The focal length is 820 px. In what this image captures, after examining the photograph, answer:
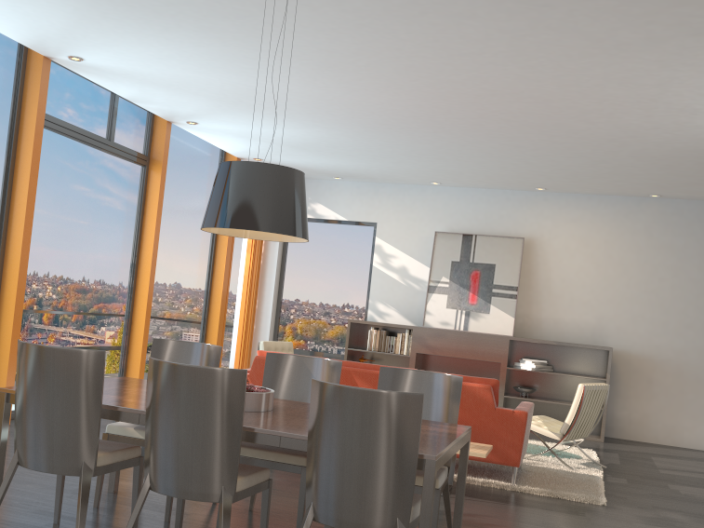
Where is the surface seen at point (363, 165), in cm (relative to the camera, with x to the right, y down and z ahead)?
(14, -126, 1063)

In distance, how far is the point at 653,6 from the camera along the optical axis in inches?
188

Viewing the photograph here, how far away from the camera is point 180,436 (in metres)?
3.45

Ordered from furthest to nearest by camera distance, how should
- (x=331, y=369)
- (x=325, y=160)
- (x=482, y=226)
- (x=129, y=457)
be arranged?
(x=482, y=226) > (x=325, y=160) > (x=331, y=369) > (x=129, y=457)

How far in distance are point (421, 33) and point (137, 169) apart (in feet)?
14.4

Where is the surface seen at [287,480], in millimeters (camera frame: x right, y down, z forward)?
(-463, 1564, 5891)

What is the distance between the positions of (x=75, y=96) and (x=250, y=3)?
3.15 meters

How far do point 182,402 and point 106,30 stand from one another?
3.70 m

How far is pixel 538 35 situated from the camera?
17.7ft

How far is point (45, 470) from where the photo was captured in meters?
3.67

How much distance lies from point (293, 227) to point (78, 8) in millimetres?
2753

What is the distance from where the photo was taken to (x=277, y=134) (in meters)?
9.24

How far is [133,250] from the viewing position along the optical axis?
8964mm

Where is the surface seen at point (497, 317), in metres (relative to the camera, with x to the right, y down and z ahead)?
(1.91, 0.70, 10.99)

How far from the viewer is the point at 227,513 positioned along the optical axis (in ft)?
11.4

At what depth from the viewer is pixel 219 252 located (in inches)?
429

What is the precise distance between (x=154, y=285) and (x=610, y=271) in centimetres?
587

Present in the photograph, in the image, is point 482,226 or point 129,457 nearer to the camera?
point 129,457

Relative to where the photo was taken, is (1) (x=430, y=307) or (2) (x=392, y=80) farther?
(1) (x=430, y=307)

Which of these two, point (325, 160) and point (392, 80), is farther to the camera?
point (325, 160)

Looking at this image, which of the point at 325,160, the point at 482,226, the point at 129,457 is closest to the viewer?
the point at 129,457

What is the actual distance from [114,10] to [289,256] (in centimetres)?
683

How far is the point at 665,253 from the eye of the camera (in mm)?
10836
